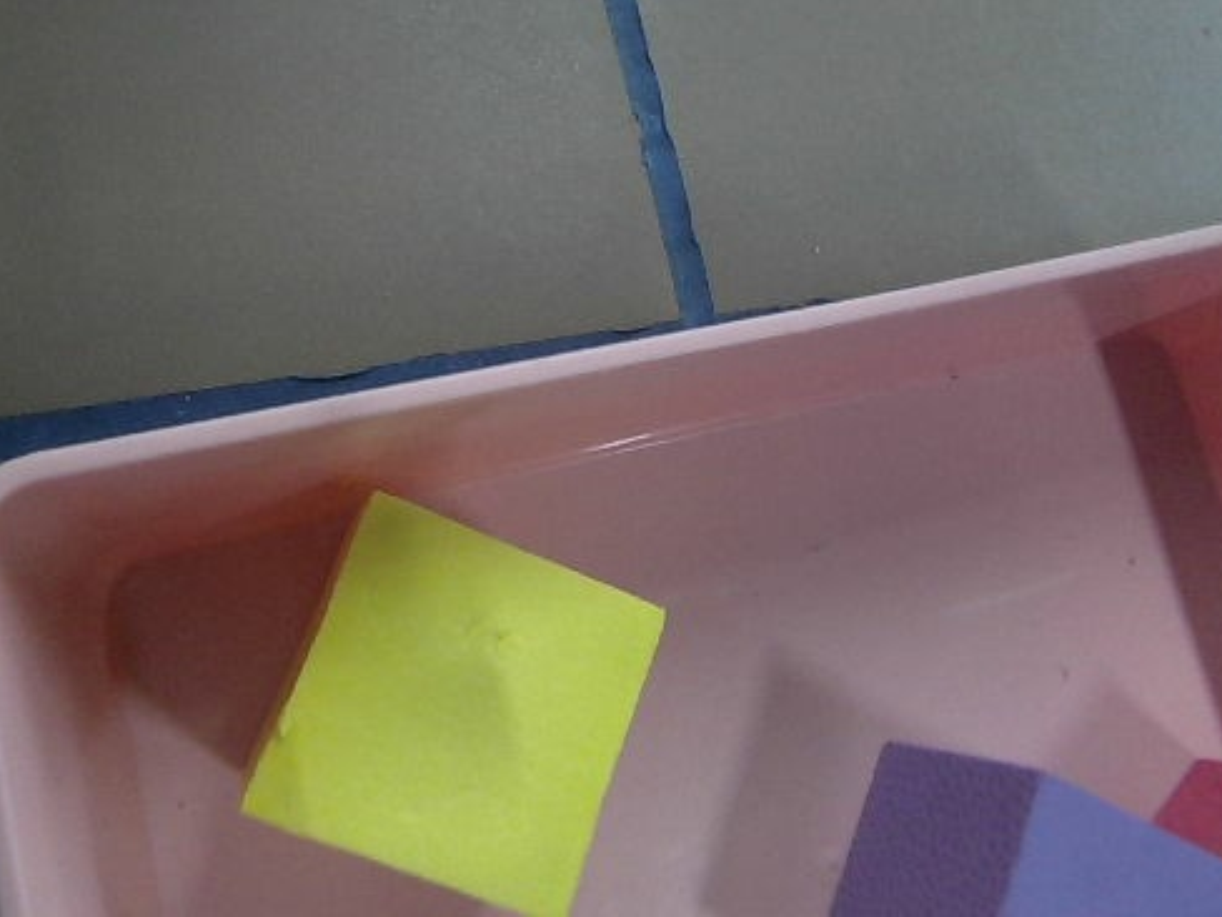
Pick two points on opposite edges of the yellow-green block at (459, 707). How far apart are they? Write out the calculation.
Actual size ≈ 6.1 cm
Edges: (399, 869), (519, 550)
Size in the image = √((519 - 399)² + (869 - 550)²) = 341 px
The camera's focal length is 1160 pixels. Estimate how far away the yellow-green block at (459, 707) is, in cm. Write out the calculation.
Depth = focal length · actual size / size in the image = 1160 · 6.1 / 341 = 20.8 cm
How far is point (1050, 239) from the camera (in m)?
0.351
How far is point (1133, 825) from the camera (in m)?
0.243
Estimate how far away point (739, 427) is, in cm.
30.8
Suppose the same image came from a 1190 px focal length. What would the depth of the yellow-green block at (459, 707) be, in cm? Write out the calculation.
Depth = focal length · actual size / size in the image = 1190 · 6.1 / 341 = 21.3 cm
